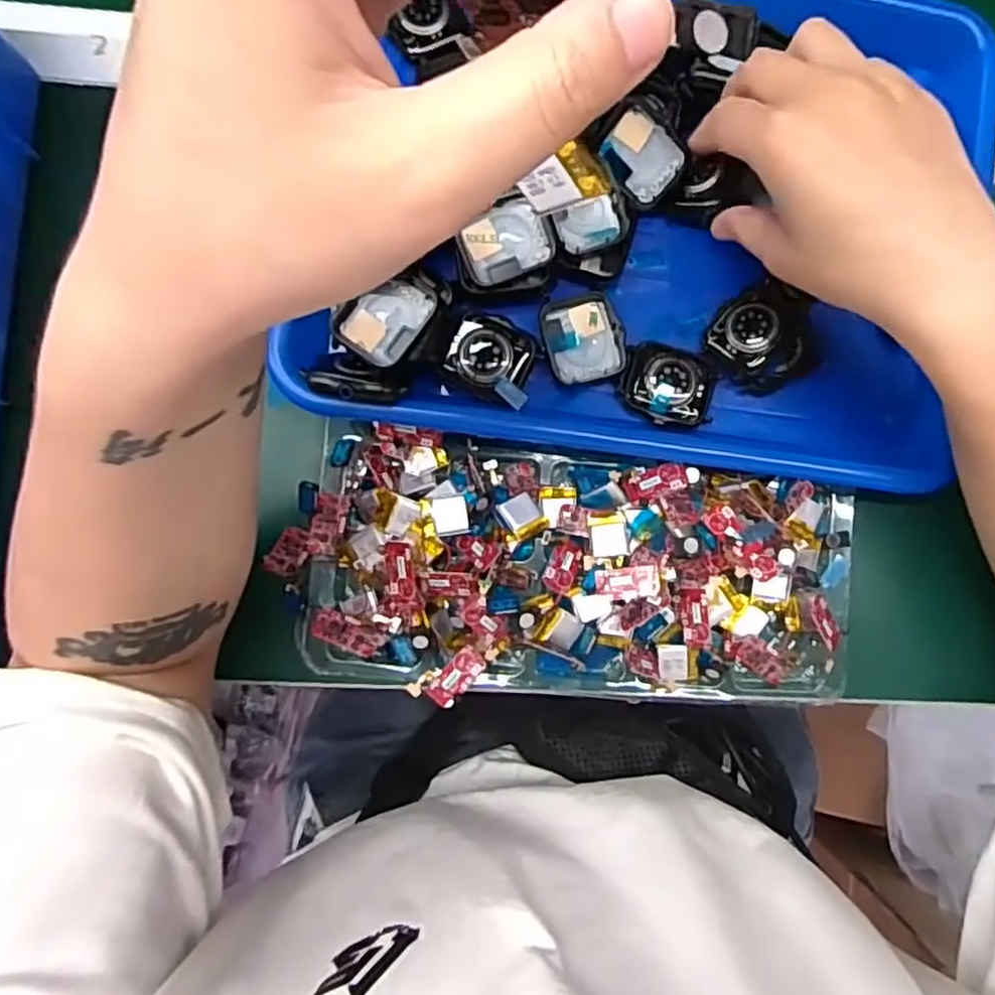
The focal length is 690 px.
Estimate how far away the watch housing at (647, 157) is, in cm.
32.9
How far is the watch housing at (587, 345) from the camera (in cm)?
33.3
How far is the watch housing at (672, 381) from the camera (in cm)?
33.5
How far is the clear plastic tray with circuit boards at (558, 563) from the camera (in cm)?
33.0
